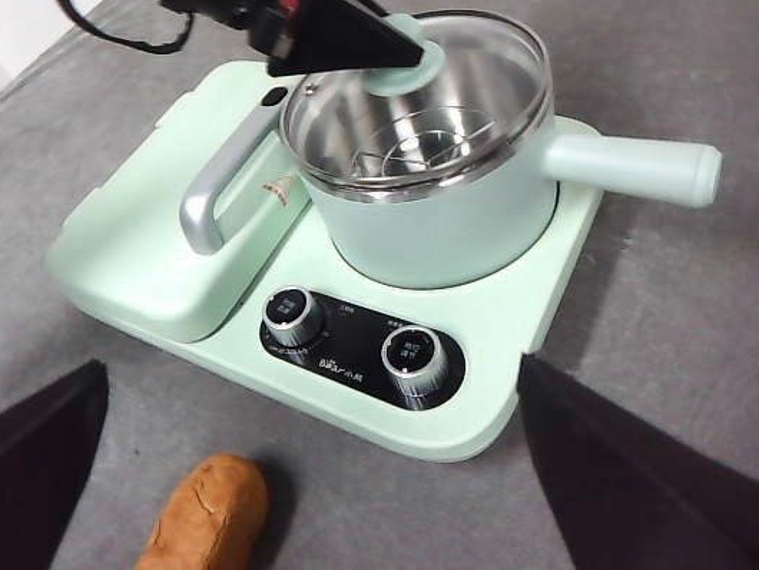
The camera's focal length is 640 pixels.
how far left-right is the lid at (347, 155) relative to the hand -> My estimate is 0.8 in to the right.
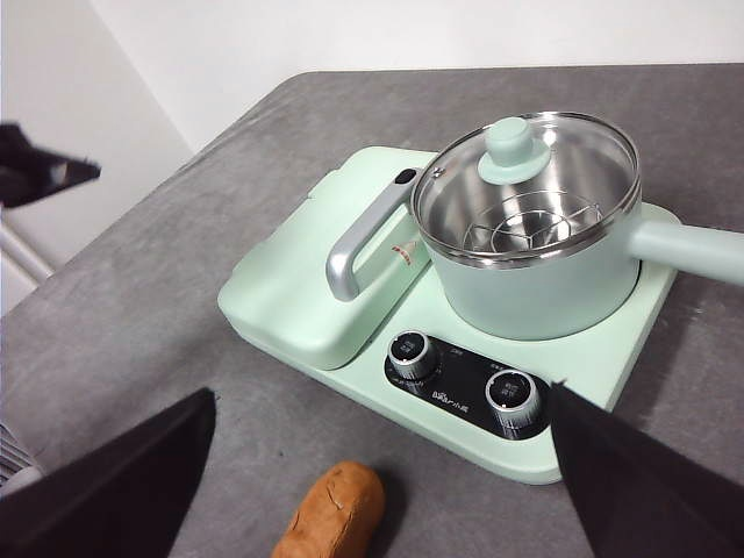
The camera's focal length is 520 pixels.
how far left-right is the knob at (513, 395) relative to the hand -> My estimate is 3.3 in to the right.
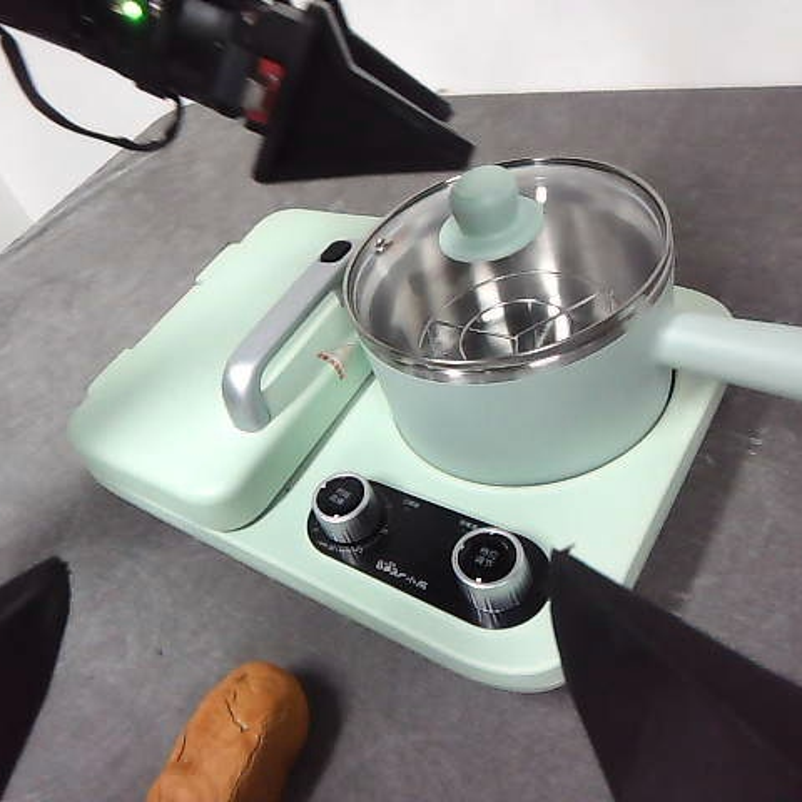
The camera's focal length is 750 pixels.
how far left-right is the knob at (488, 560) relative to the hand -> My estimate is 3.2 in to the right.
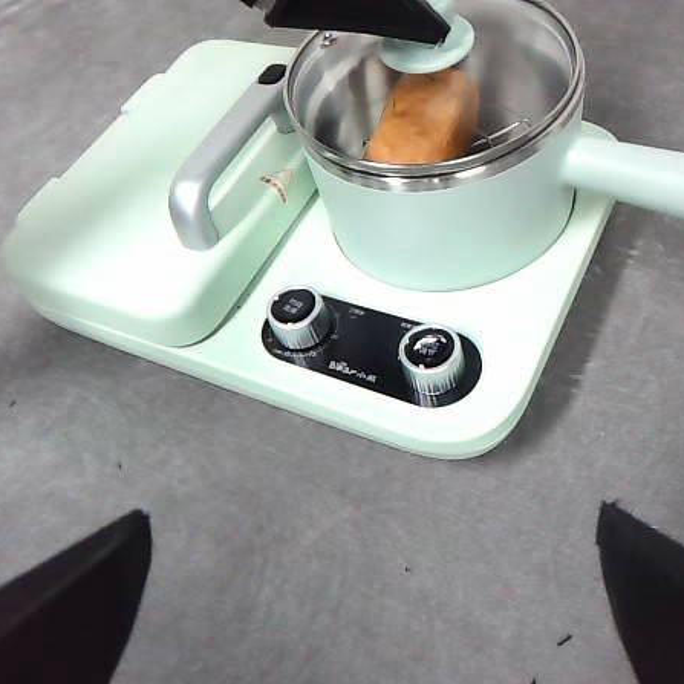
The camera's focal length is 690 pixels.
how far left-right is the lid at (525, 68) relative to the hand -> My estimate is 3.3 in to the right.
